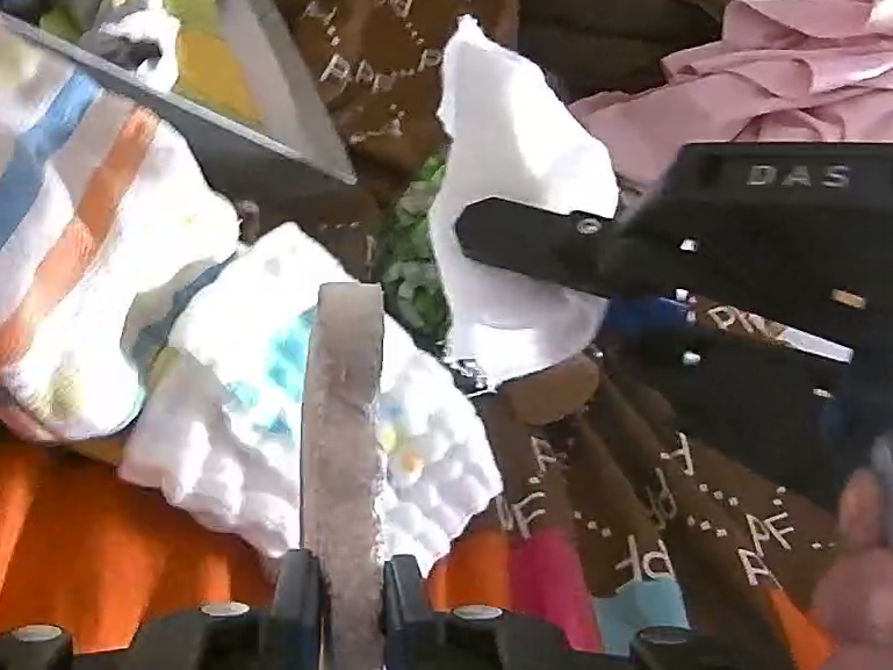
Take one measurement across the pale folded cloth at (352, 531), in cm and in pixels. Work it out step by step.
Physical size ≈ 1.2 cm
Opposite edges: (301, 531), (382, 531)
Size in the image = 382 − 301 = 81 px
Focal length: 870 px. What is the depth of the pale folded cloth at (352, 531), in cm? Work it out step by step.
Distance = focal length × physical size / size in the image = 870 × 1.2 / 81 = 12.9 cm
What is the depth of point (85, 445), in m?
0.206
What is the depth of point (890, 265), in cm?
13.3
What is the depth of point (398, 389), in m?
0.276
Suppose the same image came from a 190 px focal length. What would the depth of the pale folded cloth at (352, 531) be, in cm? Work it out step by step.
Distance = focal length × physical size / size in the image = 190 × 1.2 / 81 = 2.8 cm
